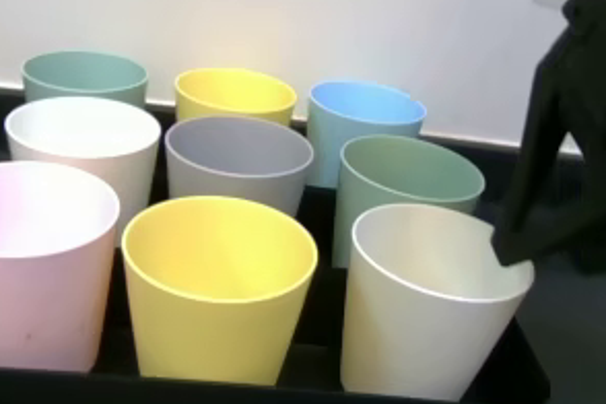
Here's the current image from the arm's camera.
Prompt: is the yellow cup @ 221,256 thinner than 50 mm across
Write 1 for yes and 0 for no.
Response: 0

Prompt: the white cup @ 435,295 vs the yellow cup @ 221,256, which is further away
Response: The yellow cup is deeper.

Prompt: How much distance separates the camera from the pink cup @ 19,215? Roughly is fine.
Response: That's 32 cm.

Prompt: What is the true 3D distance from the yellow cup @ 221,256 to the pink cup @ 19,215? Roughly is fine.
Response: Looks like 10 cm.

